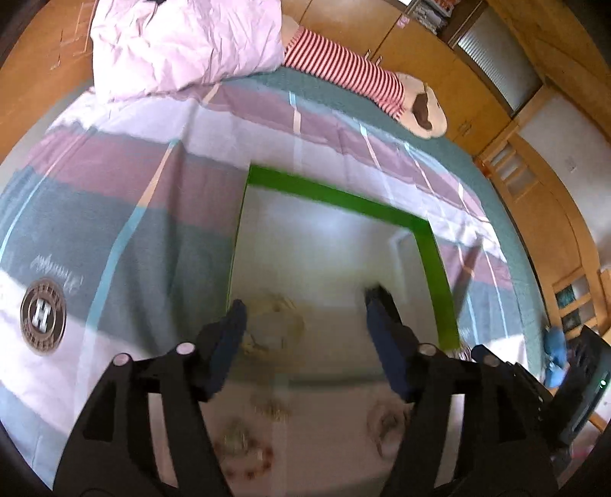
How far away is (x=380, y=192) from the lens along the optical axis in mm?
453

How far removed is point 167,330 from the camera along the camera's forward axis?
0.606 feet

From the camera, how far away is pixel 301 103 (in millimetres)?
524

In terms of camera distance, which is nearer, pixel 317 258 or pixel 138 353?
pixel 138 353

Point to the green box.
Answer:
(332, 197)

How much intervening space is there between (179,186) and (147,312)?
16.5 cm

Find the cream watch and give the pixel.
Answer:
[275, 325]

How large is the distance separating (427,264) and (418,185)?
0.320m

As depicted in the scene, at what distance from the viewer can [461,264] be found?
1.497 feet

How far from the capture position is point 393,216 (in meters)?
0.321

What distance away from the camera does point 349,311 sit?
27.9 cm

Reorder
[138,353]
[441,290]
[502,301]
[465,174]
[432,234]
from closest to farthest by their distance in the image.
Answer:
[138,353] → [441,290] → [432,234] → [502,301] → [465,174]

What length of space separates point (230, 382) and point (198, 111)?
0.437 m

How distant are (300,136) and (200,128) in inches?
7.84

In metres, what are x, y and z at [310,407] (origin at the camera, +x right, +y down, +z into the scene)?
(0.005, 0.169, 0.200)

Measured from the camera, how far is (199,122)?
0.345 metres

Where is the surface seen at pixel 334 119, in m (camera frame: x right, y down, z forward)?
(0.076, -0.320, 0.546)

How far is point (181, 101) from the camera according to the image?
35.6 centimetres

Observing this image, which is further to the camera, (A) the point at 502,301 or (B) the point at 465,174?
(B) the point at 465,174
